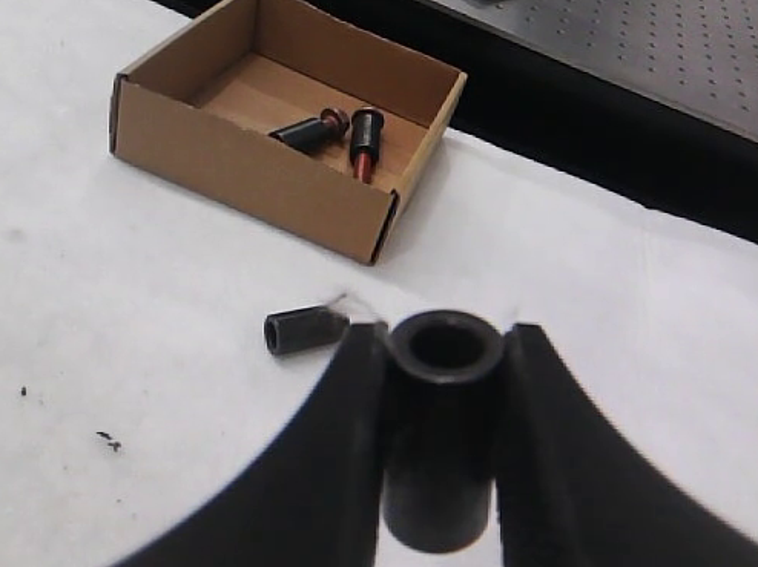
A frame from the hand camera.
Input: 40 millimetres: is the loose sleeve seen at (301, 333) wider than that? True or false?
Output: False.
Input: Using depth, how far is the black sleeve seen at (436, 451) from the loose sleeve seen at (301, 333)? [millimetres] A rough figure will do. Digits only.
Output: 233
Input: Measure longest side of the loose sleeve seen at (301, 333). [millimetres] A rough figure will do. Digits only.
Output: 38
